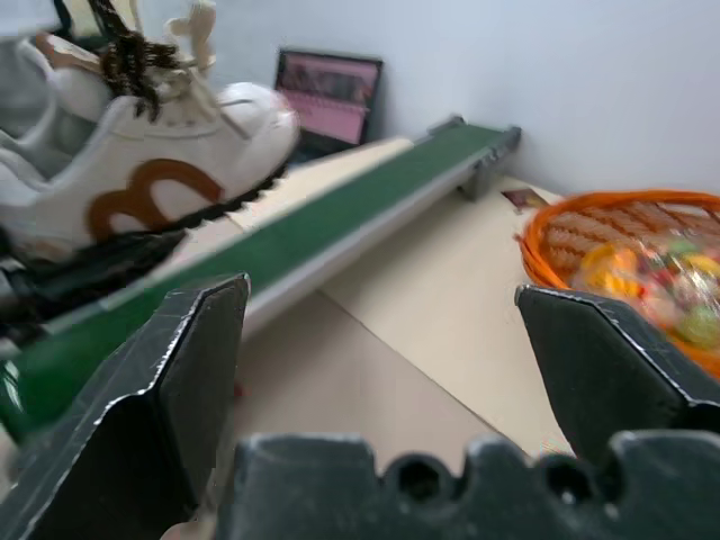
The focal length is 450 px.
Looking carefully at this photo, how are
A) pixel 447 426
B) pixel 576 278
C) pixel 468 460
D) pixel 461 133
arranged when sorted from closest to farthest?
pixel 468 460, pixel 447 426, pixel 576 278, pixel 461 133

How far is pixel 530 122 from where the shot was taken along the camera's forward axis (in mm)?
625

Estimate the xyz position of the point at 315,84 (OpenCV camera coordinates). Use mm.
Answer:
(-82, -378, 903)

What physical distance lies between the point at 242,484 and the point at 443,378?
1.060 feet

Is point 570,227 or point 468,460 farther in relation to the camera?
point 570,227

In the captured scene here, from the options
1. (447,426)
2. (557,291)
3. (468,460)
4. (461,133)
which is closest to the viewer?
(468,460)

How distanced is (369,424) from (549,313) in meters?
0.25

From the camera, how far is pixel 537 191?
24.35 inches

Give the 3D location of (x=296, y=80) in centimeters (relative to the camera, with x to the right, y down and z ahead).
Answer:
(-12.7, -40.4, 94.3)

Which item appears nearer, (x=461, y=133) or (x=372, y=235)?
(x=372, y=235)

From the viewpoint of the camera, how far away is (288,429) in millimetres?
313

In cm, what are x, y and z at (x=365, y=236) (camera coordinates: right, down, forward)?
(0.8, -3.0, 41.0)

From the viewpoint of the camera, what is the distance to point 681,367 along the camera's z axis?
0.06 m

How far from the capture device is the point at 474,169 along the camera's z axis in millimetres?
566

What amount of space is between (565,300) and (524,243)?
328 millimetres

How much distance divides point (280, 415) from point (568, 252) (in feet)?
1.04

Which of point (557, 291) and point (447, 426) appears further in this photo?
point (447, 426)

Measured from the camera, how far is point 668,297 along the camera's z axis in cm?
34.6

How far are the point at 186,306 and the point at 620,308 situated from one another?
73 millimetres

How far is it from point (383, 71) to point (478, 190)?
35.6 cm

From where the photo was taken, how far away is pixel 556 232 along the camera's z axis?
1.439ft

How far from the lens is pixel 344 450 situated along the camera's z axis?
4.9 cm

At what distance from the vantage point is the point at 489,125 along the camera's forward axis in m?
0.68
